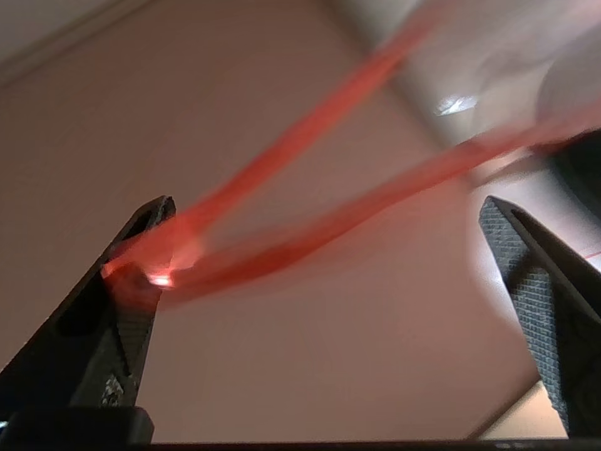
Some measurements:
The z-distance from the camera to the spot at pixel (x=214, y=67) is 98 cm.
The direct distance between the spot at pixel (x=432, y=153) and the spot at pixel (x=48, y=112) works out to 92 cm.
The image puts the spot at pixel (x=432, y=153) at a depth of 96 cm.
